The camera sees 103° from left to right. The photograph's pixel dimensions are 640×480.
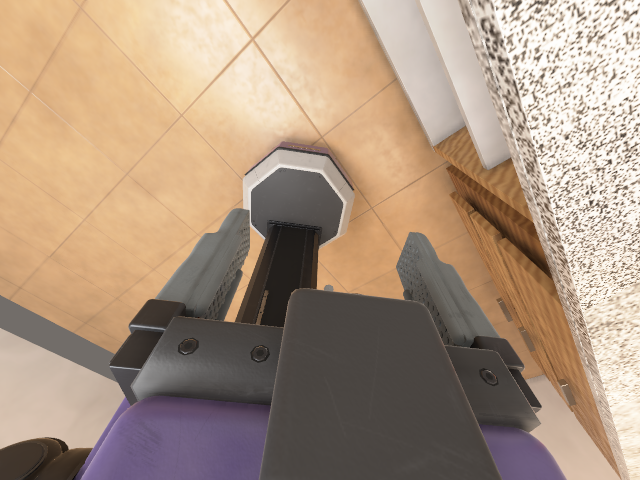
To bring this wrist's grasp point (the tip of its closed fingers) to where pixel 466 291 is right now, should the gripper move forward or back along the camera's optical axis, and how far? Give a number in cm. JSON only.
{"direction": "back", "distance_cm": 4.5}

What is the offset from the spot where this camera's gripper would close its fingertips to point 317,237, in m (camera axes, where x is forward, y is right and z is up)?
(0.969, -0.016, 0.011)

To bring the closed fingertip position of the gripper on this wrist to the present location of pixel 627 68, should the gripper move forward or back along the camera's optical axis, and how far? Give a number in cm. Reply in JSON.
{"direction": "forward", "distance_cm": 12.6}

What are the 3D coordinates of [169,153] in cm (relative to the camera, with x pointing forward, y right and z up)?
(123.6, -72.9, 41.9)

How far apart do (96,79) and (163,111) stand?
0.272 metres

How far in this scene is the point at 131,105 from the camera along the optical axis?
3.691 ft

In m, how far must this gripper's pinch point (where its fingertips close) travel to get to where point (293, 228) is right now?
0.981

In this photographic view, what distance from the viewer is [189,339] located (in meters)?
0.065

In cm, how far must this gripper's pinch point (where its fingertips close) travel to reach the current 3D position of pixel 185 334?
10.3

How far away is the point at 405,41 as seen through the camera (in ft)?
3.024

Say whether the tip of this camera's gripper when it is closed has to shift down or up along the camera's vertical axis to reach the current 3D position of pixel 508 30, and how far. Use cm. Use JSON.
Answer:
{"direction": "up", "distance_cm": 22.1}

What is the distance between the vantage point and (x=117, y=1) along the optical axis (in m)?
0.938

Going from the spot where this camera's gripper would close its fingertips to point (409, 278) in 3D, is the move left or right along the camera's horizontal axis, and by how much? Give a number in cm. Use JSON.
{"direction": "right", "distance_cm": 4.6}

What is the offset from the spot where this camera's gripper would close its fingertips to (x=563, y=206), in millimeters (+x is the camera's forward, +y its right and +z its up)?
(219, 355, 49)

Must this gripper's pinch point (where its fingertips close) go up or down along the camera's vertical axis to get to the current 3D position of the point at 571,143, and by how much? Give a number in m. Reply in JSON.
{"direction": "up", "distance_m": 0.124}

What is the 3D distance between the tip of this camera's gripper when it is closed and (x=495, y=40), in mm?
321

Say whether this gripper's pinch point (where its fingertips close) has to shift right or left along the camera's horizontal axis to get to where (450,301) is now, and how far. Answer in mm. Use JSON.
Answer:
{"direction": "right", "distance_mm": 50}

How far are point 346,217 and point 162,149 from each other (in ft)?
3.087

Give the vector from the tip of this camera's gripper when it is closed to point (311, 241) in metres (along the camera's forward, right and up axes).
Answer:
(0.907, -0.040, -0.006)

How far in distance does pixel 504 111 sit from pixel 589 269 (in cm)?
32.5
